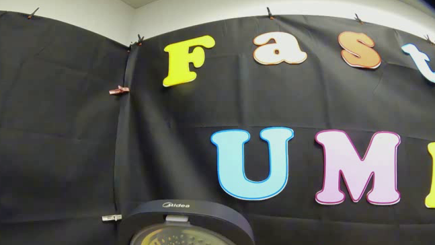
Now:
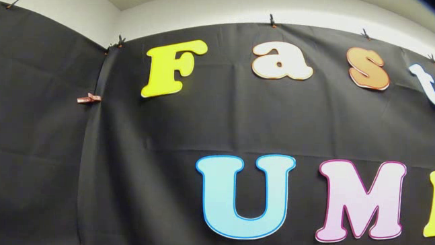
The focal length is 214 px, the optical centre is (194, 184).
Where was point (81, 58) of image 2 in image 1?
[107, 57]
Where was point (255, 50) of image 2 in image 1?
[256, 40]
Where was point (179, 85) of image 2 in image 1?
[193, 74]
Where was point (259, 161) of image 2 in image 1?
[263, 133]
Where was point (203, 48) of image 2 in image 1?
[211, 42]
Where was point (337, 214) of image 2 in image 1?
[334, 178]
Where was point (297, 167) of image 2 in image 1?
[295, 137]
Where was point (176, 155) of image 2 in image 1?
[195, 131]
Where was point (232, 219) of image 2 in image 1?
[242, 183]
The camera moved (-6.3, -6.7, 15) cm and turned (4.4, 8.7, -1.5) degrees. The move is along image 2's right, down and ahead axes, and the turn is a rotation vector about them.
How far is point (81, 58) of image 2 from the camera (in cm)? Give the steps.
Match in image 1: (107, 57)
Lens distortion: too large to triangulate
Estimated depth: about 73.9 cm
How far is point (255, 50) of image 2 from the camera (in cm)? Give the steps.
Match in image 1: (256, 40)
Lens distortion: too large to triangulate
Estimated depth: about 66.2 cm
